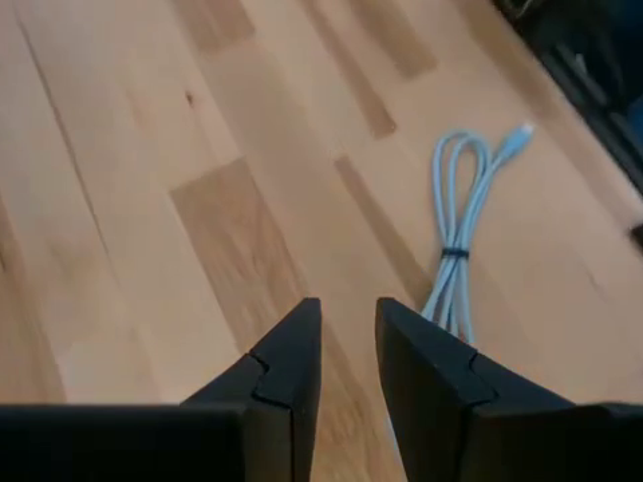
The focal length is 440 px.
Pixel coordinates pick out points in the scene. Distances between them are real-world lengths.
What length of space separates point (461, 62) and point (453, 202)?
93 millimetres

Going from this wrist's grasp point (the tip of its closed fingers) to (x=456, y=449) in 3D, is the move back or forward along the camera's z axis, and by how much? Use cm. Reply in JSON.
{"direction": "back", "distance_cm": 4.8}

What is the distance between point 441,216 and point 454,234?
0.012 m

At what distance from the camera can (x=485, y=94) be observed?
0.856 ft

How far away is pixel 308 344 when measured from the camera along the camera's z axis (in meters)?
0.079

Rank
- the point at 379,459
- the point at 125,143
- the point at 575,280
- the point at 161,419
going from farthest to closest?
the point at 125,143 → the point at 575,280 → the point at 379,459 → the point at 161,419

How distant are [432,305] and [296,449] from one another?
0.171 meters

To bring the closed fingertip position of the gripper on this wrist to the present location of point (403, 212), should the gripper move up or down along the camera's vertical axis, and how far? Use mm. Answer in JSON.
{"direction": "up", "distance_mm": 36}

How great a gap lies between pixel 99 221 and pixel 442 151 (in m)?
0.197

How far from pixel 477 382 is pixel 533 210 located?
0.667 ft

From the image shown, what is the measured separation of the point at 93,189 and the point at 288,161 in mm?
113

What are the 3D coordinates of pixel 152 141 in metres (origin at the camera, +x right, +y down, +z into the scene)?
(-0.099, -0.058, 0.252)

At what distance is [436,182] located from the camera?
0.796ft

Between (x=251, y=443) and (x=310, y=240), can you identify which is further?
(x=310, y=240)

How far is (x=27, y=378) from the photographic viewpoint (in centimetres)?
21.5

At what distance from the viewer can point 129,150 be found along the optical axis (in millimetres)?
250

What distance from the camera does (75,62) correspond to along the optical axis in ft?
0.874

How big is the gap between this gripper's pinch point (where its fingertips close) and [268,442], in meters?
0.067

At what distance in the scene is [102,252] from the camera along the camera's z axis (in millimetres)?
233

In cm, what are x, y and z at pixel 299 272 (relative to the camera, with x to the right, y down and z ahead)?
(-1.2, 1.7, 23.1)

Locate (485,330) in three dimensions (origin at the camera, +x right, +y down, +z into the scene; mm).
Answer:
(84, 46, 223)

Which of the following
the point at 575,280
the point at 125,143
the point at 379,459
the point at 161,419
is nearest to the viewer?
the point at 161,419

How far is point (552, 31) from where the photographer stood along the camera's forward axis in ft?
0.869

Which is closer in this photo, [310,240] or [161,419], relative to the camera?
[161,419]

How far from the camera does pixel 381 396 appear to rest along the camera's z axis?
21.4 centimetres

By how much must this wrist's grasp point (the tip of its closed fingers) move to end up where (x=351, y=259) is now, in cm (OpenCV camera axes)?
(0.9, -1.0, 12.3)

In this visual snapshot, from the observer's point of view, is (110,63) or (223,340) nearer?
(223,340)
